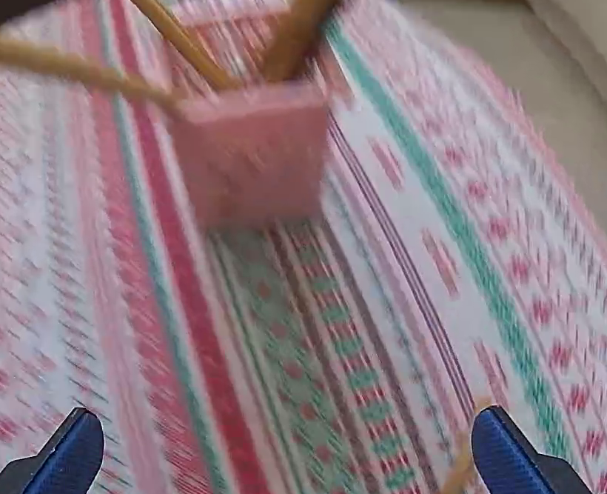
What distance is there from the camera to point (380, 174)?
0.923 feet

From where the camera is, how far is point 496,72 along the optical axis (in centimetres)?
73.2

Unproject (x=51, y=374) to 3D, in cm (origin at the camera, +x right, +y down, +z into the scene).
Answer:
(-13.6, 6.6, 21.3)

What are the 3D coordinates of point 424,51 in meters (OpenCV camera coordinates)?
(0.100, -0.163, 0.345)

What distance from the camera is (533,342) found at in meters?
0.236

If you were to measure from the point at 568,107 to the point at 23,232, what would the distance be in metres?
0.848

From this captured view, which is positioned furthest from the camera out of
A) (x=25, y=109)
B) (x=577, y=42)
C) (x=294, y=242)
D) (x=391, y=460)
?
(x=577, y=42)

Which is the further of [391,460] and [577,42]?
[577,42]

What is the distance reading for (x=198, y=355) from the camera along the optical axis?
225 mm

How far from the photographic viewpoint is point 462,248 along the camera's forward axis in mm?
261

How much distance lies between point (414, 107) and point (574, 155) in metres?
0.512

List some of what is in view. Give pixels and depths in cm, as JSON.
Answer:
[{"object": "pink perforated holder", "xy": [255, 157], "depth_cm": 19.9}, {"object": "striped tablecloth", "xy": [9, 322], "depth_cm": 22.4}]

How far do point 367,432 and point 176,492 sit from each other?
99mm

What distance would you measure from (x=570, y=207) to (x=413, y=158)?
0.119 m

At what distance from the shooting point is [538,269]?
0.845 feet

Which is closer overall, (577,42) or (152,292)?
(152,292)

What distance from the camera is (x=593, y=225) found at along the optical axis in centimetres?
27.7

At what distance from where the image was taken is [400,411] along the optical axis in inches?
8.52
